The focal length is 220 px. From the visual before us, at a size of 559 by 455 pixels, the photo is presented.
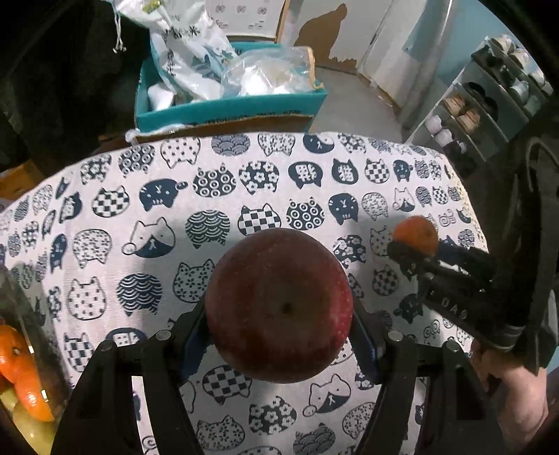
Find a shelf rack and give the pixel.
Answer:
(488, 91)

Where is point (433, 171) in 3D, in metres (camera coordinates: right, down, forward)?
(0.268, -0.112, 0.286)

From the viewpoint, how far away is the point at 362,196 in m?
0.24

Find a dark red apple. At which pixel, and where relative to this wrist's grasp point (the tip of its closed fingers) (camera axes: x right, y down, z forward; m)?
[279,305], offset (0.001, -0.010, -0.057)

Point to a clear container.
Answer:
(24, 368)

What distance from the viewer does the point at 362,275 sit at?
20.8cm

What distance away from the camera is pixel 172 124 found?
273 mm

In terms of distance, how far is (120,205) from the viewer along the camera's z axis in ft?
0.52

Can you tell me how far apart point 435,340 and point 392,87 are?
1.65 m

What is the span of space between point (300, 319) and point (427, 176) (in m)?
0.34

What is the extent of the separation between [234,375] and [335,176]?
0.729ft

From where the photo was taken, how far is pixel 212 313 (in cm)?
8.0

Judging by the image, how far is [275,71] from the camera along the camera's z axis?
31.7 centimetres

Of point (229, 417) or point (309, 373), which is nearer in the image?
point (309, 373)

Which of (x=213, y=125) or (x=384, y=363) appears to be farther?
(x=213, y=125)

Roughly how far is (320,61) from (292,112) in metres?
1.34

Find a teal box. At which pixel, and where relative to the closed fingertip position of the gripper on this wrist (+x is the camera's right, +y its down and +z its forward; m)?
(227, 105), offset (-0.080, -0.241, 0.158)

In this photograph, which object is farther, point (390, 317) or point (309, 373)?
point (390, 317)

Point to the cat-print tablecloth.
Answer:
(209, 196)

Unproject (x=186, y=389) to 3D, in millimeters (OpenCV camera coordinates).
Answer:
(-71, 119, 125)

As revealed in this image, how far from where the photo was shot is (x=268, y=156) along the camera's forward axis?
216 millimetres

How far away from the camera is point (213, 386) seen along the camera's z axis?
0.13 m
